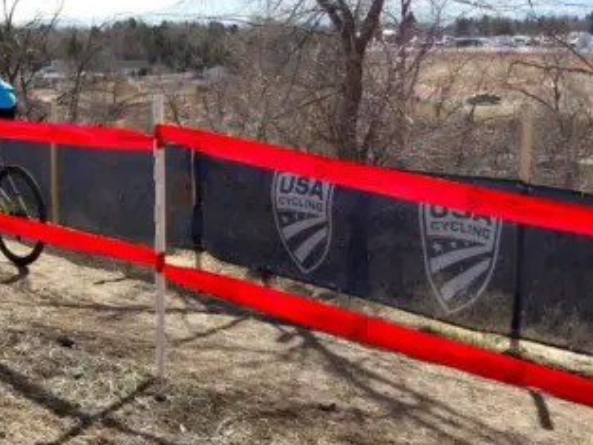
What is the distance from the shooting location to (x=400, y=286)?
305 inches

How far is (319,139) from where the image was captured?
44.2ft

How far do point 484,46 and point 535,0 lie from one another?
1436 mm

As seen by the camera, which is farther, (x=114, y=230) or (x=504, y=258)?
(x=114, y=230)

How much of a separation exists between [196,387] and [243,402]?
332mm

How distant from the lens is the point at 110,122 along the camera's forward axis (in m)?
27.5

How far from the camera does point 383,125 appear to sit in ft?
42.8

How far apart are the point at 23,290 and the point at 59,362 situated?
7.26 ft

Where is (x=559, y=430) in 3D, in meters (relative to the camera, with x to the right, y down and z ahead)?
(1.56, 1.24, 5.30)

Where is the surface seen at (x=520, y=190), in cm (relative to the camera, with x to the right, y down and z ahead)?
(186, -27, 744)

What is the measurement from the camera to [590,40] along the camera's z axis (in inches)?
560

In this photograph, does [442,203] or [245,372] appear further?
[245,372]

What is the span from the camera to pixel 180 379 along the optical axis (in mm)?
5167

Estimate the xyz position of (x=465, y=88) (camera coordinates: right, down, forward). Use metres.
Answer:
(2.67, -2.14, 14.17)

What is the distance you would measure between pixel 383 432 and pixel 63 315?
2.88 metres

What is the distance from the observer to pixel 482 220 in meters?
7.34

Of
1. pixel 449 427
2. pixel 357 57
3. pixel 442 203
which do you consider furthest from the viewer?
pixel 357 57

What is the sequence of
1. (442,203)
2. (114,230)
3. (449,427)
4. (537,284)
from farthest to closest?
(114,230)
(537,284)
(449,427)
(442,203)

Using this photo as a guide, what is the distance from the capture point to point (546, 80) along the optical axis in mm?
15216

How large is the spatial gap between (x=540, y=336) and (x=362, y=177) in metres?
3.35

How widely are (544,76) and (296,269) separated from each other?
7.93 meters

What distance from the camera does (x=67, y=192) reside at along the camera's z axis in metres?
10.8

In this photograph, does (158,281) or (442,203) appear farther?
(158,281)
